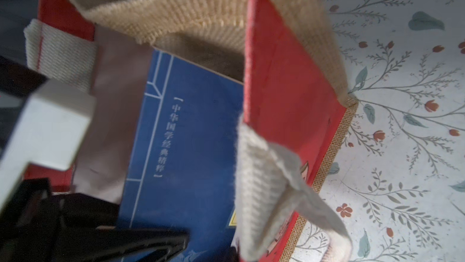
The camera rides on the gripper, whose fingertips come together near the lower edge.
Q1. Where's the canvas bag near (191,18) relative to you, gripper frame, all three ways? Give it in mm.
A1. Left by 23 mm; up by 95 mm; forward by 35 mm

